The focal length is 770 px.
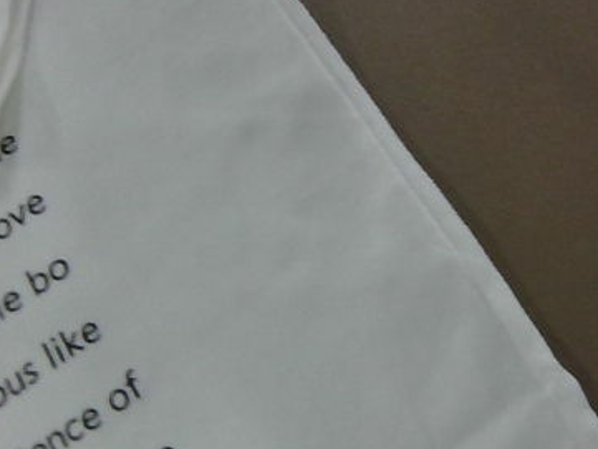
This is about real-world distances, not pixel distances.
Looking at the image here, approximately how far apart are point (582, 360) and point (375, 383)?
0.057 meters

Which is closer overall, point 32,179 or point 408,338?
point 408,338

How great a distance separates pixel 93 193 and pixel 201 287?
0.152 feet

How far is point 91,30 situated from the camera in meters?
0.250

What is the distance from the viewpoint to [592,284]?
0.671 ft

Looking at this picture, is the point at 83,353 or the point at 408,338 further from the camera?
the point at 83,353

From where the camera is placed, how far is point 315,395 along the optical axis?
22.2 cm

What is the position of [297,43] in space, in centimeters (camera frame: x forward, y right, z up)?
(23.1, -0.1, 5.5)

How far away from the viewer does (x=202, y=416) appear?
23.0 centimetres

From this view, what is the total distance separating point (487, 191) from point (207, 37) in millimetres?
99

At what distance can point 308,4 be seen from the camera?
0.767 ft

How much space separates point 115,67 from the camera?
0.247m

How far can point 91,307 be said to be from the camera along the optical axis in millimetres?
242

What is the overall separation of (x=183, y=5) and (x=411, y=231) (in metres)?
0.102

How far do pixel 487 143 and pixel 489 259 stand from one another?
3.3cm

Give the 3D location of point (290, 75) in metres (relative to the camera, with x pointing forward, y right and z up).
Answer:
(0.231, -0.003, 0.045)

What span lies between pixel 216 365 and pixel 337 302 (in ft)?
0.132

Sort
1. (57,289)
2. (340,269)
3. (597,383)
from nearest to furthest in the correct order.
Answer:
(597,383) → (340,269) → (57,289)

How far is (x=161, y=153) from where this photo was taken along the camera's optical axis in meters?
0.241

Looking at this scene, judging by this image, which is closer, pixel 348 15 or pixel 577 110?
pixel 577 110

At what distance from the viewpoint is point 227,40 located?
237 mm

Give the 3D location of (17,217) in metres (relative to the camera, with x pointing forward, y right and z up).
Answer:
(0.251, -0.088, 0.002)

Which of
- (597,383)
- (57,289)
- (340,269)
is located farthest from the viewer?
(57,289)
